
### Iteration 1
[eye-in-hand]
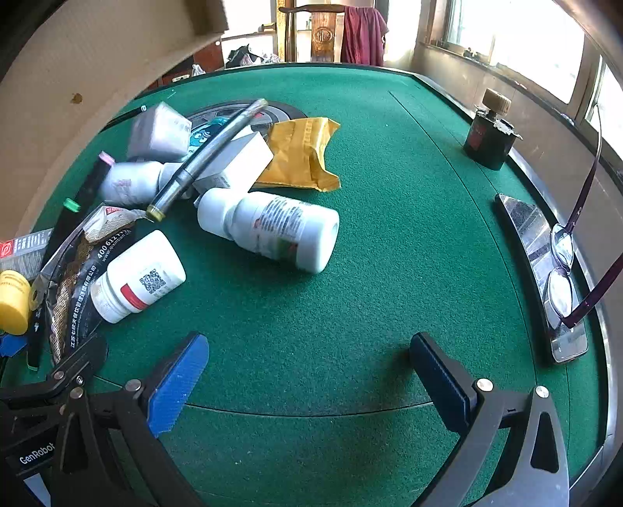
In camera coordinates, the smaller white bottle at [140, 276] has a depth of 0.108 m.
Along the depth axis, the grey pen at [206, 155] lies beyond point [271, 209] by 0.035 m.

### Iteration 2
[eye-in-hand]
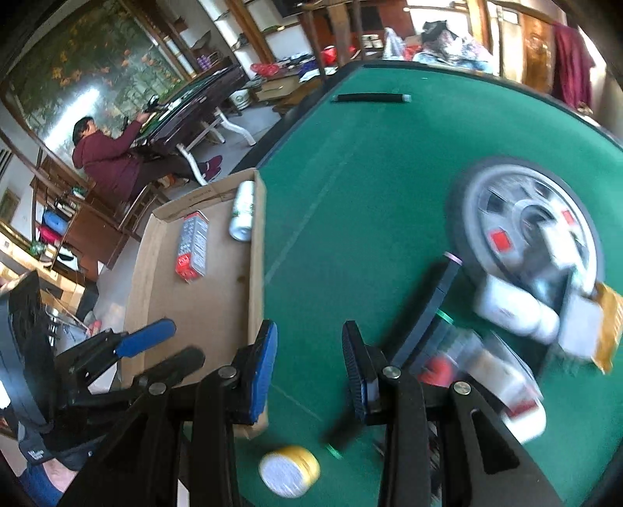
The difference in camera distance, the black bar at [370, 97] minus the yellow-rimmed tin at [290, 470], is 0.214 m.
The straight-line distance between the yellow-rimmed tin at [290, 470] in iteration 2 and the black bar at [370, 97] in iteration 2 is 0.529 m.

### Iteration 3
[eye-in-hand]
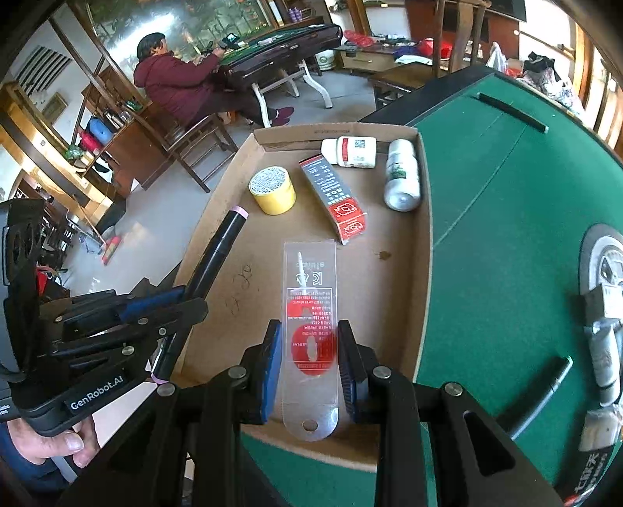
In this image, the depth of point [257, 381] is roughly 0.075 m.
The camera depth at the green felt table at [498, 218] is 0.180 m.
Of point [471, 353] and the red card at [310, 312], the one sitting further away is point [471, 353].
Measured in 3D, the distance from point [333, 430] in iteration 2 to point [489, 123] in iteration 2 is 0.453 m.
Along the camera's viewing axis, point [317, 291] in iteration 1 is 0.139 m out.
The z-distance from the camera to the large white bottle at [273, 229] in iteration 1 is 0.120 m.
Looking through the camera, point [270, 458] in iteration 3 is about 0.150 m away.
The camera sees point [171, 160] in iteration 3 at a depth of 2.140 m.
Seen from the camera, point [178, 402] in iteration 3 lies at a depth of 0.061 m.
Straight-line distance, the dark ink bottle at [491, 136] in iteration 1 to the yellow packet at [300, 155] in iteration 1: 0.215 m.
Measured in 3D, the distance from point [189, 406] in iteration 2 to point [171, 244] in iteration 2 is 0.330 m.
